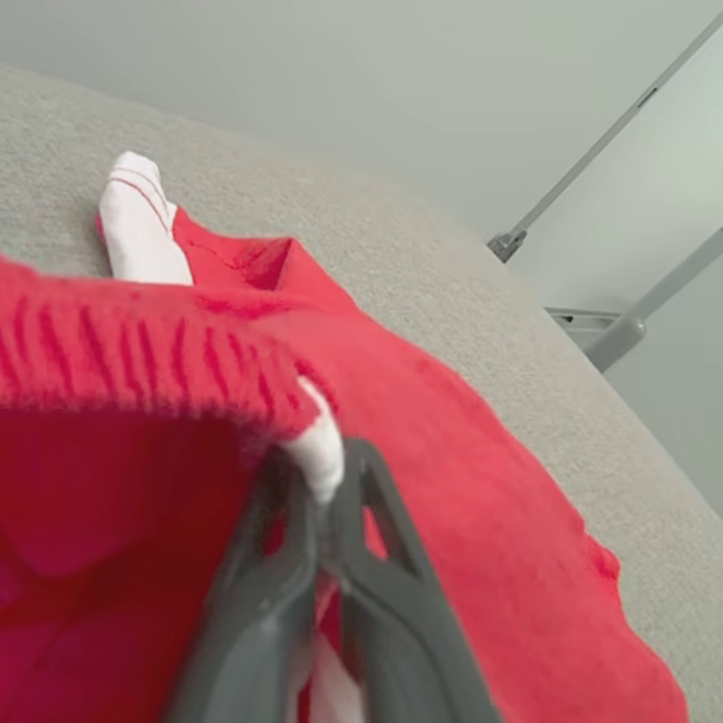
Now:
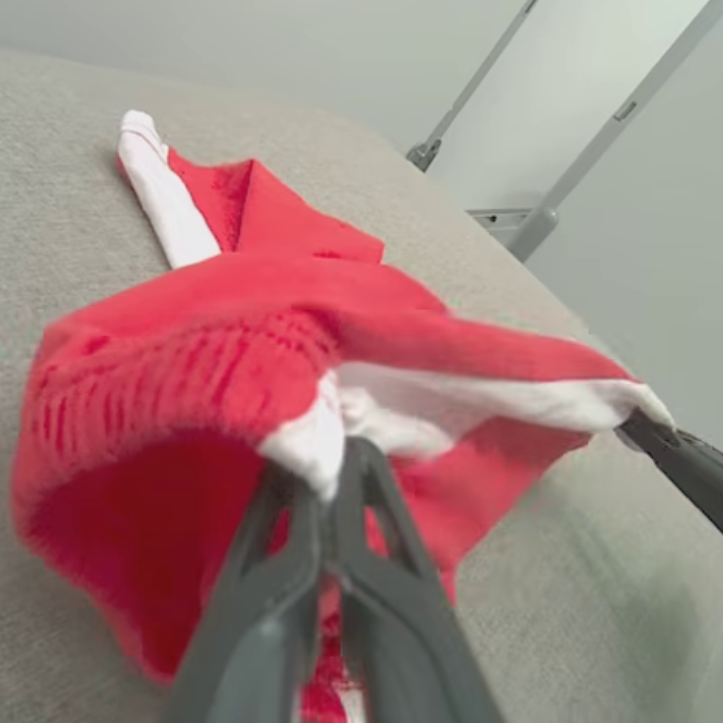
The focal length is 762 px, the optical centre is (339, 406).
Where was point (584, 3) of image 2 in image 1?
[704, 103]
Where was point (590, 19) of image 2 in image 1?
[708, 120]
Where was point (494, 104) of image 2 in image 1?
[592, 199]
